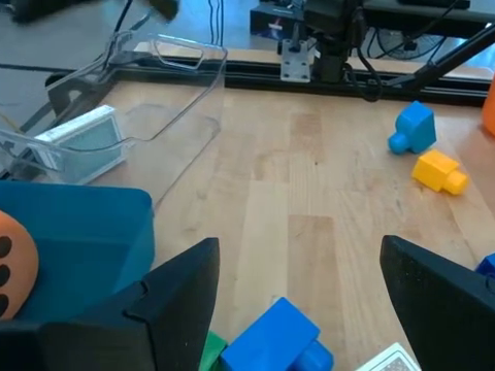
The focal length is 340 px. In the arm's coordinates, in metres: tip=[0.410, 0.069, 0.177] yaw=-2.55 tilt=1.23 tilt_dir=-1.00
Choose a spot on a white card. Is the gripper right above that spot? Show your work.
White card: at (80, 139)
Spot straight below the gripper: below the picture
Gap right in the picture ≈ -0.204 m
Gap up in the picture ≈ 0.233 m
Picture right, in the arm's axes = (cos(yaw), sin(yaw)) = (cos(-2.55), sin(-2.55)) = (-0.830, -0.558)
Picture up, in the arm's axes = (-sin(yaw), cos(yaw)) = (0.558, -0.830)
Move = gap right × picture right + gap up × picture up = -0.204 × (-0.830, -0.558) + 0.233 × (0.558, -0.830) = (0.299, -0.080) m
Target = tip + move = (0.410, 0.069) + (0.299, -0.080) = (0.709, -0.011) m
Distance to move = √(0.299² + (-0.080)²) = 0.310 m
Lined up (within 0.02 m)? 0.310 ≥ 0.02, so no
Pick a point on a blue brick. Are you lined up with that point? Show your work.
Blue brick: at (281, 335)
Spot straight below the gripper: below the picture
Gap right in the picture ≈ 0.004 m
Gap up in the picture ≈ 0.044 m
Picture right, in the arm's axes = (cos(yaw), sin(yaw)) = (cos(-2.55), sin(-2.55)) = (-0.830, -0.558)
Picture up, in the arm's axes = (-sin(yaw), cos(yaw)) = (0.558, -0.830)
Move = gap right × picture right + gap up × picture up = 0.004 × (-0.830, -0.558) + 0.044 × (0.558, -0.830) = (0.021, -0.039) m
Target = tip + move = (0.410, 0.069) + (0.021, -0.039) = (0.431, 0.030) m
Distance to move = √(0.021² + (-0.039)²) = 0.044 m
Lined up (within 0.02 m)? 0.044 ≥ 0.02, so no
